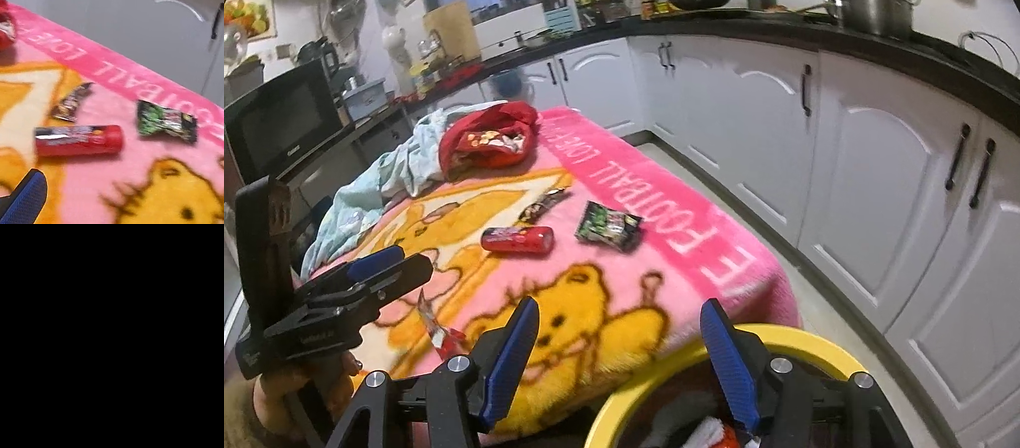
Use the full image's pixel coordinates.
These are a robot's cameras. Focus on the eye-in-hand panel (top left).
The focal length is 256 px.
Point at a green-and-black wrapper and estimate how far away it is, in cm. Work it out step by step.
Position in the image: (167, 122)
Opposite edges: (136, 118), (197, 126)
Size in the image = sqrt((197 - 136)^2 + (126 - 118)^2) = 62 px
Physical size: about 7.8 cm
Depth = focal length * physical size / size in the image = 256 * 7.8 / 62 = 32.2 cm
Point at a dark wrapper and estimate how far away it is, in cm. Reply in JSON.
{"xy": [72, 102], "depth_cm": 30.4}
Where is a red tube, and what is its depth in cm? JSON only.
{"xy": [79, 140], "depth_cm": 23.9}
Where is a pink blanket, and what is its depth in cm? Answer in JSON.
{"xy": [189, 105], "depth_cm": 38.2}
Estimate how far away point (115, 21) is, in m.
1.09
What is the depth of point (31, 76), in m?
0.35
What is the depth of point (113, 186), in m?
0.23
